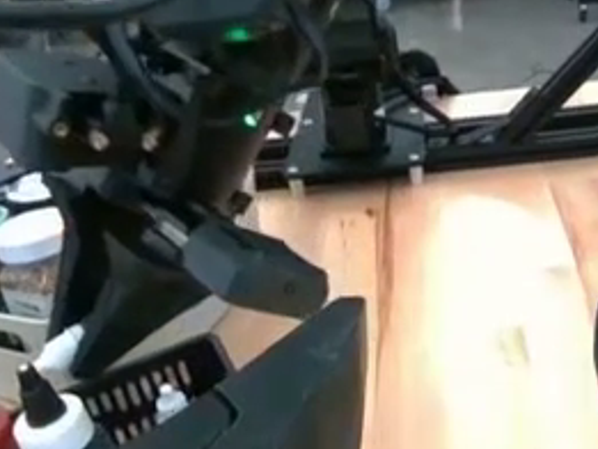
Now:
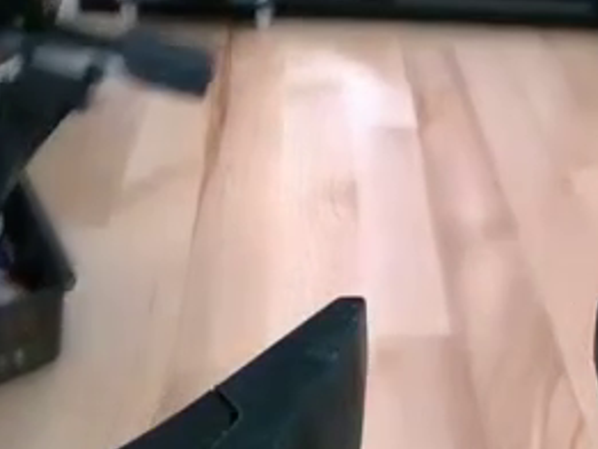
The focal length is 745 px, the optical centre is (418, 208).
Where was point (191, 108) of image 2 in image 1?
[360, 269]
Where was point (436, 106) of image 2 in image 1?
[591, 240]
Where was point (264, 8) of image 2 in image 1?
[416, 165]
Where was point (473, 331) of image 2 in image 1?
out of view
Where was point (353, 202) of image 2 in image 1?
[522, 348]
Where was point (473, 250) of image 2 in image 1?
out of view
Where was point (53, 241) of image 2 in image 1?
hidden
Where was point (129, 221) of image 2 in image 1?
hidden
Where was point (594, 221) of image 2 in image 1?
out of view
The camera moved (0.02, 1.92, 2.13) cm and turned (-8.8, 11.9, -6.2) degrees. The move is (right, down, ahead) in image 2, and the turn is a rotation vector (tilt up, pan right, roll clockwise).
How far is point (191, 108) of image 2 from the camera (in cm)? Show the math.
Same point in image 1: (360, 269)
Lens distortion: small
With the camera's turn undone = (360, 269) rotated by (8.8, -11.9, 6.2) degrees = (199, 139)
Disparity in y = 139 − 108 = 31 px
Pixels from centre = 139 − 208 = -69 px
Depth = (focal length × move down − pixels from centre × move ahead) / disparity = (745 × 1.92 − (-69) × 2.13) / 31 = (1430.4 − (-146.97)) / 31 = 1577.37 / 31 = 50.9 cm
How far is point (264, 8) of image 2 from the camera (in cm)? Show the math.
Same point in image 1: (416, 165)
Lens distortion: small
With the camera's turn undone = (416, 165) rotated by (8.8, -11.9, 6.2) degrees = (269, 37)
Disparity in y = 37 − 8 = 29 px
Pixels from centre = 37 − 208 = -171 px
Depth = (focal length × move down − pixels from centre × move ahead) / disparity = (745 × 1.92 − (-171) × 2.13) / 29 = (1430.4 − (-364.23)) / 29 = 1794.63 / 29 = 61.9 cm
